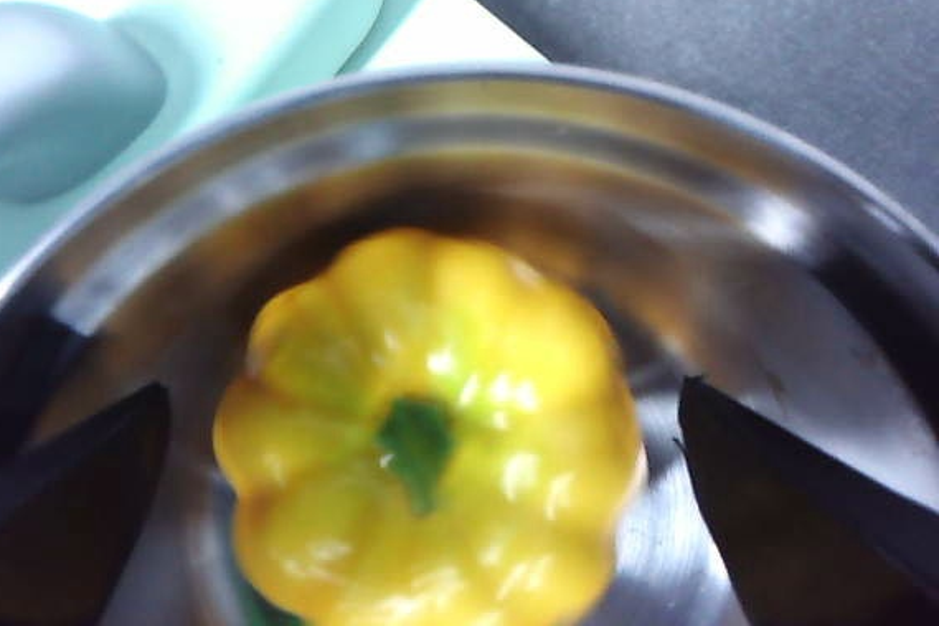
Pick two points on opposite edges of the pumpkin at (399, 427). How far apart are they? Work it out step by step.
Physical size ≈ 7.2 cm
Edge pixels: (215, 427), (637, 427)
Size in pixels = 637 - 215 = 422 px
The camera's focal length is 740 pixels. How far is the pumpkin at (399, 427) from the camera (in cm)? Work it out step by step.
Distance from the camera = focal length × physical size / size in pixels = 740 × 7.2 / 422 = 12.6 cm
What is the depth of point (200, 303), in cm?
12.1
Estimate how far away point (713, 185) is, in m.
0.10
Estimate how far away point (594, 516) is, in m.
0.12
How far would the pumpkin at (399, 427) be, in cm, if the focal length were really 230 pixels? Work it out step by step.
Distance from the camera = focal length × physical size / size in pixels = 230 × 7.2 / 422 = 3.9 cm
